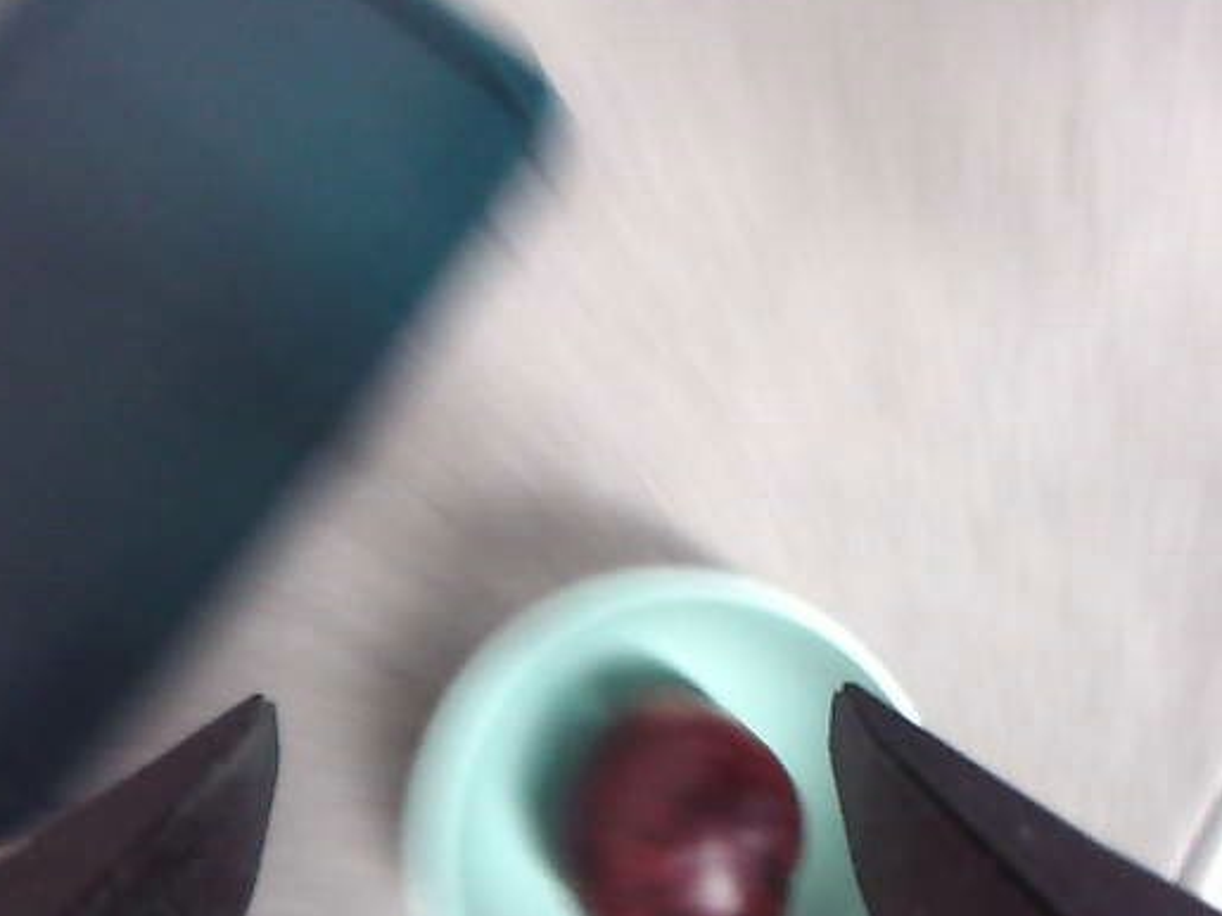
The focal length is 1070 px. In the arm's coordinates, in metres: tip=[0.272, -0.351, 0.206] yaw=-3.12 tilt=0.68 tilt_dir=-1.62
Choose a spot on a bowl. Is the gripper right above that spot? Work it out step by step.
Bowl: pixel (497, 793)
Spot straight below the gripper: (531, 778)
Gap right in the picture: about -0.009 m
Gap up in the picture: about -0.004 m
Picture right, in the arm's axes = (cos(yaw), sin(yaw)) = (cos(-3.12), sin(-3.12)) = (-1.000, -0.022)
Picture up, in the arm's axes = (-sin(yaw), cos(yaw)) = (0.022, -1.000)
Move = gap right * picture right + gap up * picture up = -0.009 * (-1.000, -0.022) + (-0.004) * (0.022, -1.000) = (0.009, 0.004) m
New position = tip + move = (0.272, -0.351) + (0.009, 0.004) = (0.281, -0.347) m
Length of the move = sqrt(0.009^2 + 0.004^2) = 0.010 m
Lined up (within 0.02 m)? 0.010 < 0.02, so yes
